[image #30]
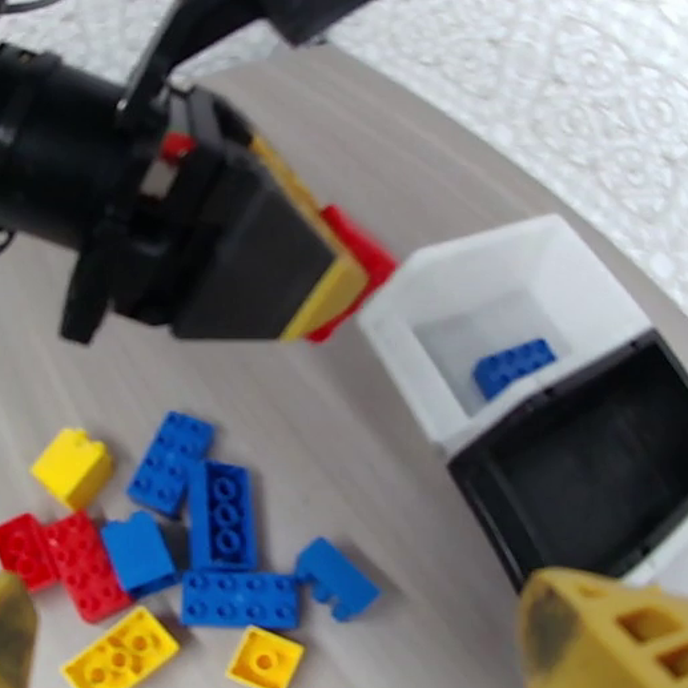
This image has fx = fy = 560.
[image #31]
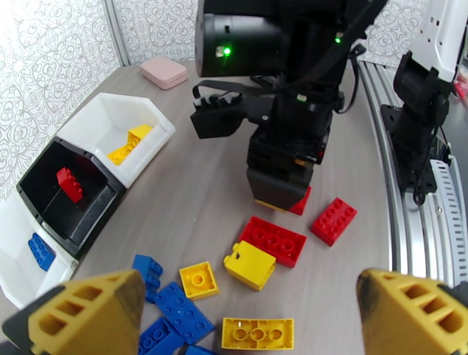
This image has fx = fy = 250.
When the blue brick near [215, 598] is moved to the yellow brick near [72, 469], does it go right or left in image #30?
Left.
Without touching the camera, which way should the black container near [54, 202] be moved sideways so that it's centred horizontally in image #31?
Right.
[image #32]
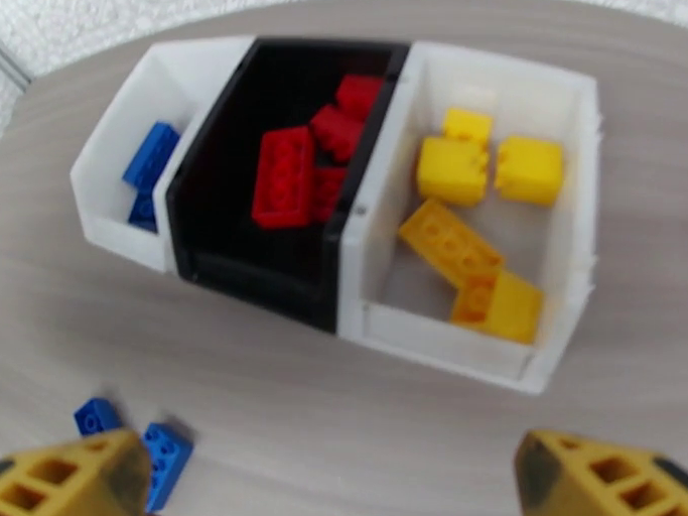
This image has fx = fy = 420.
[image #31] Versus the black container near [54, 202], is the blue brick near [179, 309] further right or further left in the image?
Right.
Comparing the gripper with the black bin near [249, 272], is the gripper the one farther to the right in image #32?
Yes.
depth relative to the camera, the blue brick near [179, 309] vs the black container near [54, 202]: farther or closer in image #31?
Closer.
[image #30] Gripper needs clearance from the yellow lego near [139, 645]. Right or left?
Right.
